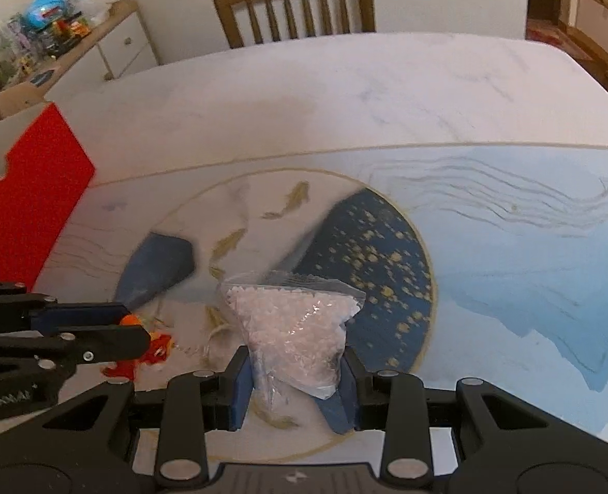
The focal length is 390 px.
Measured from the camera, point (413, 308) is 0.243 meters away.
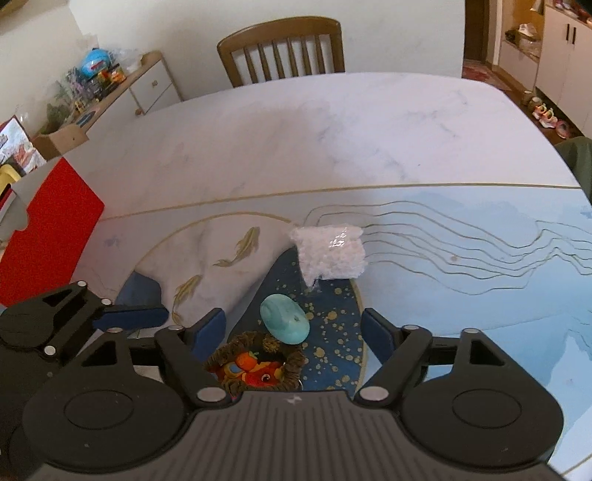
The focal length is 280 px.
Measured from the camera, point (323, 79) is 0.409 meters away.
